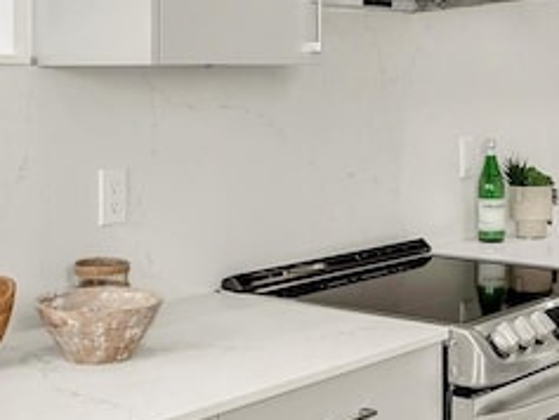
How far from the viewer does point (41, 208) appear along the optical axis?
2337mm

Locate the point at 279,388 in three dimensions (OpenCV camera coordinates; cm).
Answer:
(0, 27, 189)

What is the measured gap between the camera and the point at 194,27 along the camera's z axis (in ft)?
7.24

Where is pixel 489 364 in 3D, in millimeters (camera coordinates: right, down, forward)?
(386, 284, 2256)

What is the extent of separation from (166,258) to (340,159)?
2.03 ft

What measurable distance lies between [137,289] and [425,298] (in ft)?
2.06

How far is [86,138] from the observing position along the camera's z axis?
7.89 feet

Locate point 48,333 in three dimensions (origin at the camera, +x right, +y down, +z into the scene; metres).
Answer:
(-0.41, 0.22, 2.21)

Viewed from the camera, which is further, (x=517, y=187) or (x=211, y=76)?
(x=517, y=187)

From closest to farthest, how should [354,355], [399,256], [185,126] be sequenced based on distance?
1. [354,355]
2. [185,126]
3. [399,256]

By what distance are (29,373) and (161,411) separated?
1.12 feet

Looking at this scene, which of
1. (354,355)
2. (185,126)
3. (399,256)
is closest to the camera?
(354,355)

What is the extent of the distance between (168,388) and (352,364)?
33cm

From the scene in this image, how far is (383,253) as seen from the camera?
10.1ft

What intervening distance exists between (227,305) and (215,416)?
0.75 m

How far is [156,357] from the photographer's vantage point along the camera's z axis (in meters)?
2.09

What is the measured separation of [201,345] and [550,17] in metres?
2.06

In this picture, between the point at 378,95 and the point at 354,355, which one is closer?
the point at 354,355

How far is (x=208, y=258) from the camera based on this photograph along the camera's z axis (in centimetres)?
267

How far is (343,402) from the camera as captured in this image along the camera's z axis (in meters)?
2.04

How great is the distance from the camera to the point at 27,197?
231 cm

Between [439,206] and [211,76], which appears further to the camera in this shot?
[439,206]

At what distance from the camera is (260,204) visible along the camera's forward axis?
2.79 m
